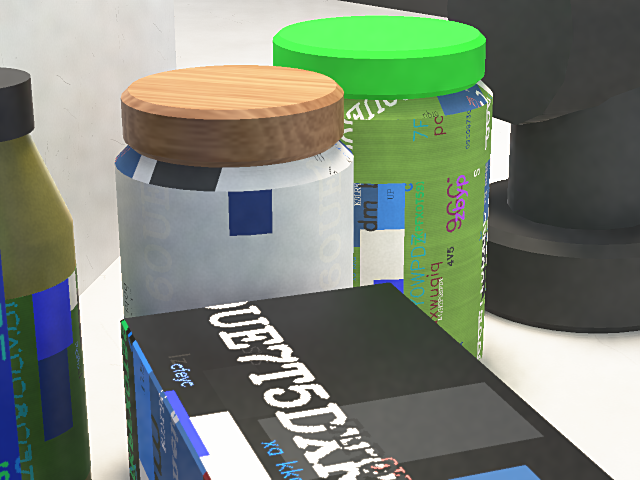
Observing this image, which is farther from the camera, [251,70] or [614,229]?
[614,229]

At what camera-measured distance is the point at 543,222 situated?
48.5 centimetres

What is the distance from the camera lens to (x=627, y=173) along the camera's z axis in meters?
0.474

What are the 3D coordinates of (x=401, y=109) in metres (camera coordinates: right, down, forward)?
(0.025, -0.040, 0.386)

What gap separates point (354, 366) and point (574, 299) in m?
0.210

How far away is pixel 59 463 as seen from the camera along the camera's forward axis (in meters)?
0.333

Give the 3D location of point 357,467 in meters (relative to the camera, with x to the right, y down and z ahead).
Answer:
(0.007, 0.042, 0.234)

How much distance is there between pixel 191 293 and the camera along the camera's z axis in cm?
33.2

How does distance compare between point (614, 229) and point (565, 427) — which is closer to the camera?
point (565, 427)

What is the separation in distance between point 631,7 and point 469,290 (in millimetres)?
116

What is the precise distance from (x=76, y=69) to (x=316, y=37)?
0.131 meters

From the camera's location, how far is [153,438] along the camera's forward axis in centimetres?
27.7

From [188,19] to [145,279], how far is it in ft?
2.743

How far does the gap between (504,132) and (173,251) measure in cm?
45.6

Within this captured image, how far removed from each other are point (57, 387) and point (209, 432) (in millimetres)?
92

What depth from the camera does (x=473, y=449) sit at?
24.0 cm

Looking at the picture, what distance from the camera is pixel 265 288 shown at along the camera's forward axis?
13.05 inches

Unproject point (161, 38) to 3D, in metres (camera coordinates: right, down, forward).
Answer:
(-0.074, -0.094, 0.598)

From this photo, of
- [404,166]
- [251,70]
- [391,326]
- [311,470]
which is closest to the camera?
[311,470]

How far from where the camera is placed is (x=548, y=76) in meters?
0.446

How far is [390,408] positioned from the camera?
0.256 m

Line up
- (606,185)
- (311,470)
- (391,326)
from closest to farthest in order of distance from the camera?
1. (311,470)
2. (391,326)
3. (606,185)
